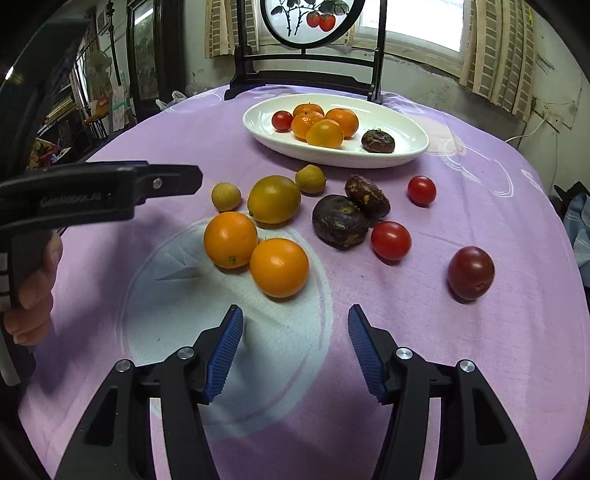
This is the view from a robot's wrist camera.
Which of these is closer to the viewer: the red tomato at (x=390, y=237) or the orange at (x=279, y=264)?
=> The orange
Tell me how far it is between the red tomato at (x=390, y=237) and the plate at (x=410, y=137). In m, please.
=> About 0.22 metres
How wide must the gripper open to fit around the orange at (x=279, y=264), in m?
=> About 0.03 metres
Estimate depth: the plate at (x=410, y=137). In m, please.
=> About 0.27 metres
